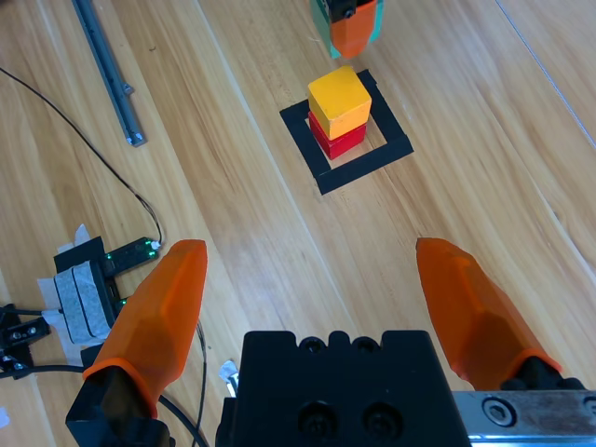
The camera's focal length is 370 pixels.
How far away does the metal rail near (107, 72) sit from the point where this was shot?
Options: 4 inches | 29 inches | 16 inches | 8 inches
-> 16 inches
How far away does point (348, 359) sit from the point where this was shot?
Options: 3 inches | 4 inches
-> 3 inches
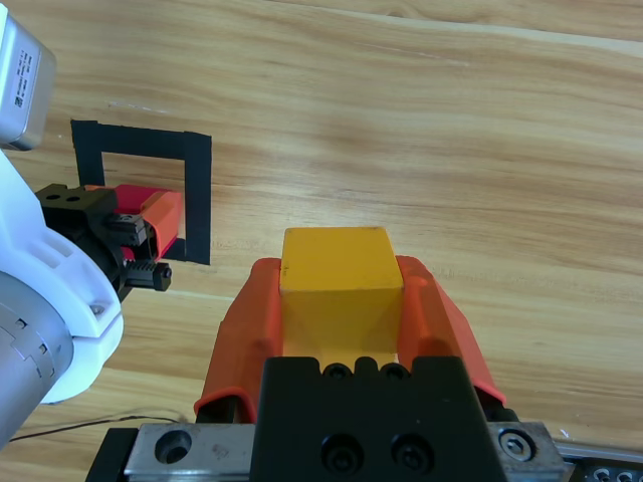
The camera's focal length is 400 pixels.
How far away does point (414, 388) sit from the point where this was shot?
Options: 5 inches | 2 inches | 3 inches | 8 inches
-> 3 inches
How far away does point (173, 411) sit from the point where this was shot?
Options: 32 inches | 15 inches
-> 15 inches
